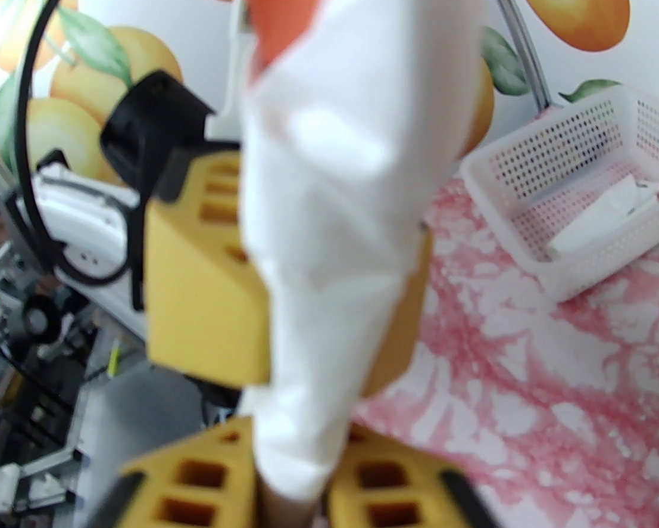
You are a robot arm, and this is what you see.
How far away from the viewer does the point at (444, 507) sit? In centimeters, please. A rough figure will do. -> Approximately 5 cm.
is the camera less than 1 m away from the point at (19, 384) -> no
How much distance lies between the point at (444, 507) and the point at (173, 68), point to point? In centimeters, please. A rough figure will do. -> Roughly 67 cm in a straight line.
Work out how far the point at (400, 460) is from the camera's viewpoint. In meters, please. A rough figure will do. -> Approximately 0.07 m.
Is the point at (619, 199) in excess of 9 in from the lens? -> yes
